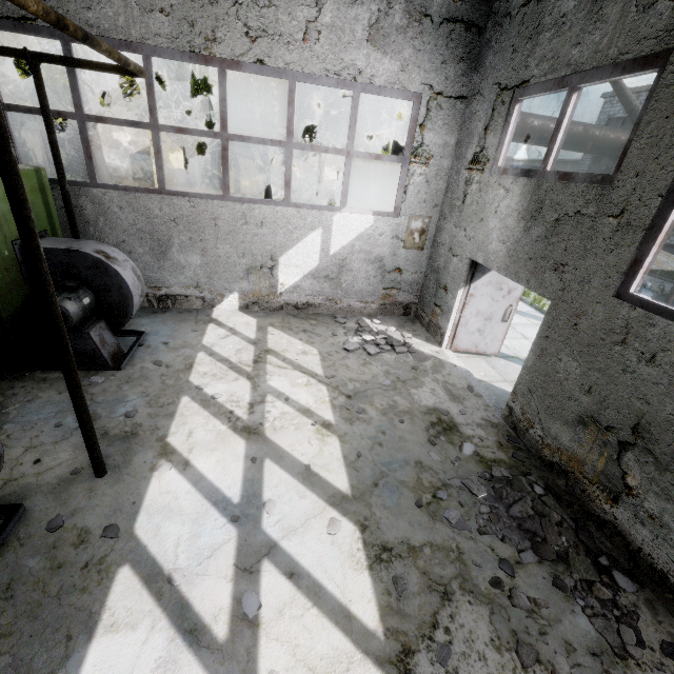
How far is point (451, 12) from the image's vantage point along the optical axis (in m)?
6.49

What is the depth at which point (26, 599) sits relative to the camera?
116 inches

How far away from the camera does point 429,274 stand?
876cm

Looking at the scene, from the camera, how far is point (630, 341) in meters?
3.86

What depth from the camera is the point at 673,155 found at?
3482 mm

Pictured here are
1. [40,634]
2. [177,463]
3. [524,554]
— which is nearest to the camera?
[40,634]

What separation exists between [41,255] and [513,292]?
25.5 ft

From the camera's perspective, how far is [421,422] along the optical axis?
559 cm

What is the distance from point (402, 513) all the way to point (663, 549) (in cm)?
266

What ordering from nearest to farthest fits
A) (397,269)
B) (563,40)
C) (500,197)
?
(563,40)
(500,197)
(397,269)

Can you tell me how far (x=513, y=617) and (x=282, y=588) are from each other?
223 centimetres

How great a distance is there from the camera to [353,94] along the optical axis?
22.6 feet

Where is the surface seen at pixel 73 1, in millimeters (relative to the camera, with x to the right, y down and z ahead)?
(-4385, -5575, 5602)

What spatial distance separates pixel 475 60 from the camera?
693 centimetres

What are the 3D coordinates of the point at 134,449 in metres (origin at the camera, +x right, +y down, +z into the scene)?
(-2.69, 1.49, 4.46)

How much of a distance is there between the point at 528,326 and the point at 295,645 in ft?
32.6

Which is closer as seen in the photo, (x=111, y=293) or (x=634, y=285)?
(x=634, y=285)

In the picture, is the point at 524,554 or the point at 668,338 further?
the point at 524,554

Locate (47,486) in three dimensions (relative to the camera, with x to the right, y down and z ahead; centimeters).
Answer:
(-333, 171, 388)

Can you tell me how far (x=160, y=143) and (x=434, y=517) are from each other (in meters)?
8.14

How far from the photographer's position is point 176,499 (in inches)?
154

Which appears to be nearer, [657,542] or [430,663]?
[430,663]

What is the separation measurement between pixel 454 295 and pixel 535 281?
2.34 metres
